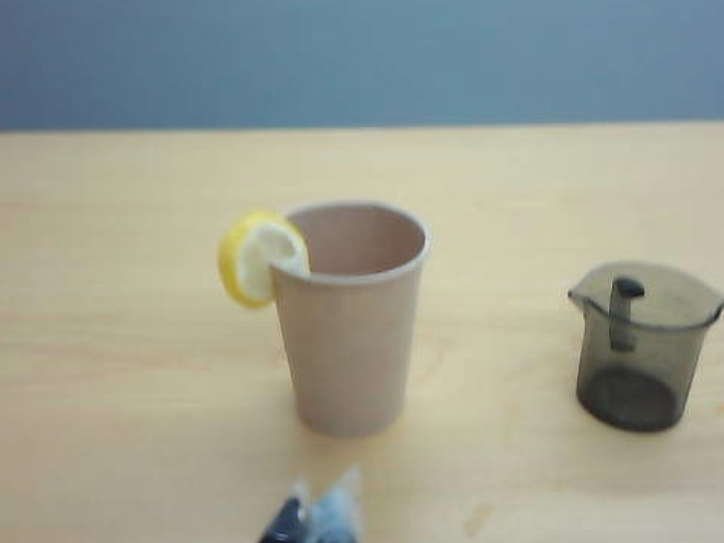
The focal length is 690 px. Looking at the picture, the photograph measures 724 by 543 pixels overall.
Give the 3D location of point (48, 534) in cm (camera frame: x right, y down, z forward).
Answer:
(-12.5, 10.4, 28.3)

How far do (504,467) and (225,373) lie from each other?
0.150 meters

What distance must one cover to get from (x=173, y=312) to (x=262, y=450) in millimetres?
133

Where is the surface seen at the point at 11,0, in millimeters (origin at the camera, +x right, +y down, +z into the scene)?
(-325, -251, 646)

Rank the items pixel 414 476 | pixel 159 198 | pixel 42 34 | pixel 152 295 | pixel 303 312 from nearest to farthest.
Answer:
1. pixel 303 312
2. pixel 414 476
3. pixel 152 295
4. pixel 159 198
5. pixel 42 34

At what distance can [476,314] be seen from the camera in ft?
1.351

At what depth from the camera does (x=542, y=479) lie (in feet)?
0.989

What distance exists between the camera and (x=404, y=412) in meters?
0.339

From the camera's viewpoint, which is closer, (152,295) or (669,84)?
(152,295)

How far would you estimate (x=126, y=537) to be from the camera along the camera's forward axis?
0.281m

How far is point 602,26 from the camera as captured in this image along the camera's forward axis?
655mm

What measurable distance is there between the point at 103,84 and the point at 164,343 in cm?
39.7

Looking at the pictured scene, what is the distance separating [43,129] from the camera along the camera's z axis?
710 millimetres

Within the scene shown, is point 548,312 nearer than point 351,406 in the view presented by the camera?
No

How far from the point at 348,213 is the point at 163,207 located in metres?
0.267

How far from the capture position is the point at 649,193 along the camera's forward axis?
0.557 meters

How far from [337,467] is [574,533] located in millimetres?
102

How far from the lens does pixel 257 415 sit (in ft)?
1.117

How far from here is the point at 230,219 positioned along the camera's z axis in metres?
0.528

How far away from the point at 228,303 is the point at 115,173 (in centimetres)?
25.3

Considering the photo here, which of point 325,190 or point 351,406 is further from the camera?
point 325,190

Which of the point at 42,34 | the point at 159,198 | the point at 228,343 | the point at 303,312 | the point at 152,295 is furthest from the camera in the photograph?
the point at 42,34

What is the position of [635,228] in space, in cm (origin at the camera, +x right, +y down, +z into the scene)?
(20.0, -3.1, 50.3)
